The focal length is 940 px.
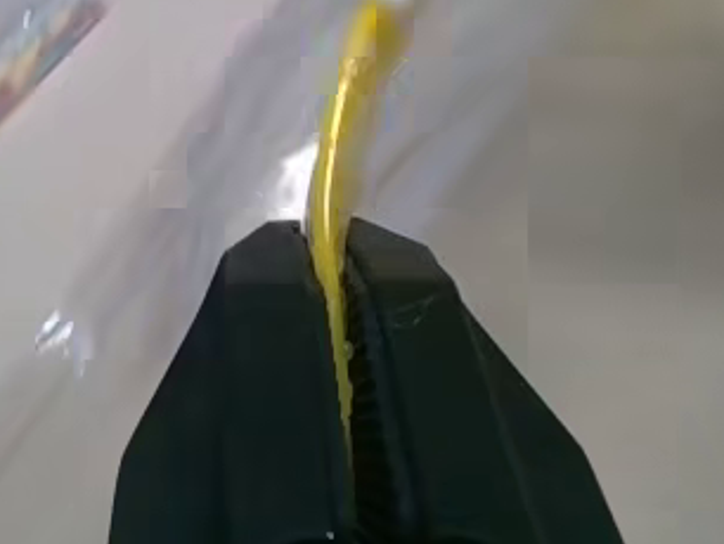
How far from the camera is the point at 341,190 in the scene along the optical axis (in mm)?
90

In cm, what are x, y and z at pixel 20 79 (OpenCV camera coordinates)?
(-14.8, -8.3, 38.3)

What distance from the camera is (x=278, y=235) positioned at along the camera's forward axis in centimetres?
8.7

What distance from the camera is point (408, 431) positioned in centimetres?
6.7

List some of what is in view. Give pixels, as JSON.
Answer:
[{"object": "clear plastic bag", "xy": [266, 112]}]

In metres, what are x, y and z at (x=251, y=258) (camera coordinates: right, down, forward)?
(-0.010, -0.001, 0.083)

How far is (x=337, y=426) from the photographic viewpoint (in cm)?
6.6

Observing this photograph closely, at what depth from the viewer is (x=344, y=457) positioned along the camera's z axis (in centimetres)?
6.5

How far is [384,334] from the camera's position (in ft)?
0.243

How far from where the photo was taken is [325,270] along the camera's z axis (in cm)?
8.4

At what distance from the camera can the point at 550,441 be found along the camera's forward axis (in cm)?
7.0
